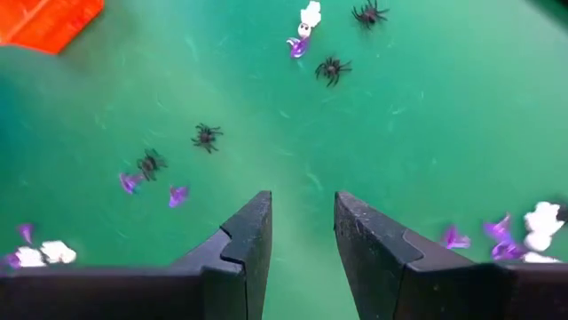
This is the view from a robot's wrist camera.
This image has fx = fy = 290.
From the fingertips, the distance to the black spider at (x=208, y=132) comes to 0.213 m.
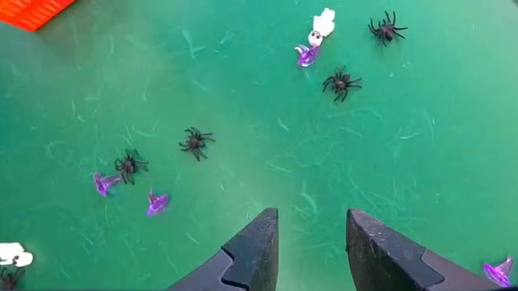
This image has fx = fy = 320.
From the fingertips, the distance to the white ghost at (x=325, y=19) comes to 0.240 m.
